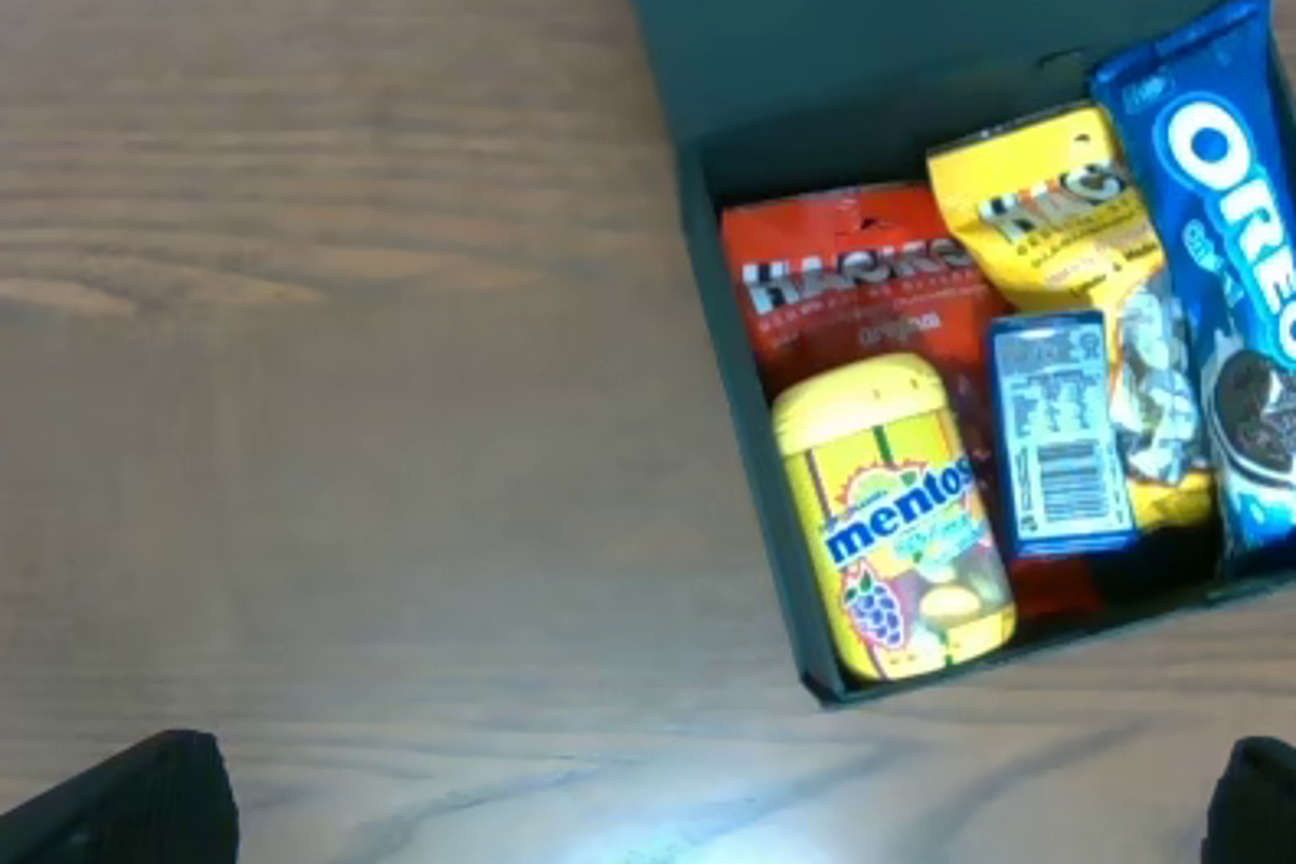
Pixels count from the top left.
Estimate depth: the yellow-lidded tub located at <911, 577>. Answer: About 30.5 centimetres from the camera.
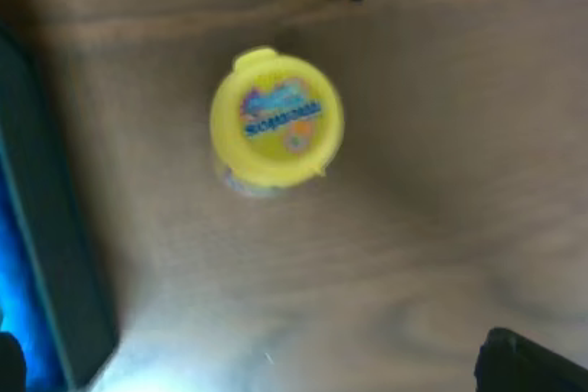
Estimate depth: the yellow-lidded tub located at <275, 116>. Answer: About 19.3 centimetres from the camera.
